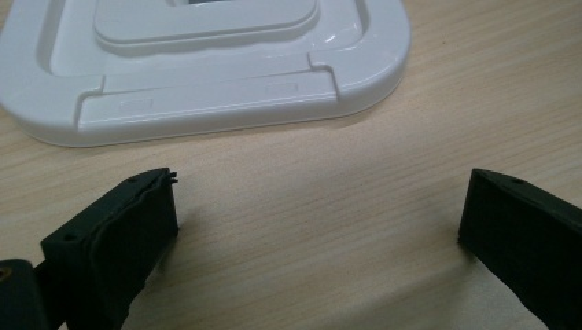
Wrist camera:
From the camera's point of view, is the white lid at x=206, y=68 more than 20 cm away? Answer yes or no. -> No
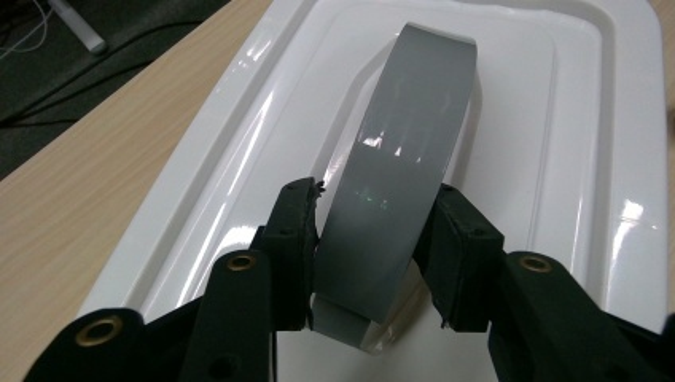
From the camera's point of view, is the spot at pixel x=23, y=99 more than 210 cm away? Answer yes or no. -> No
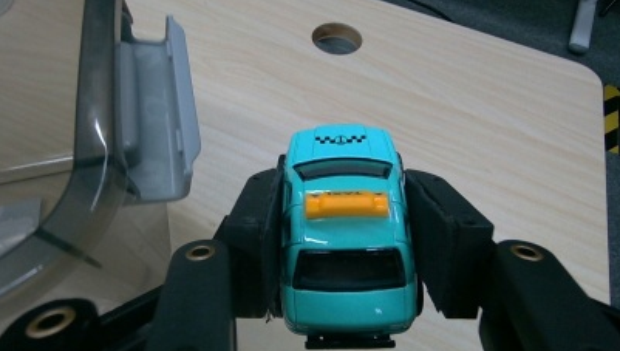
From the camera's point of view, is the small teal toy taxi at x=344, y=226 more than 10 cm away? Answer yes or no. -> No
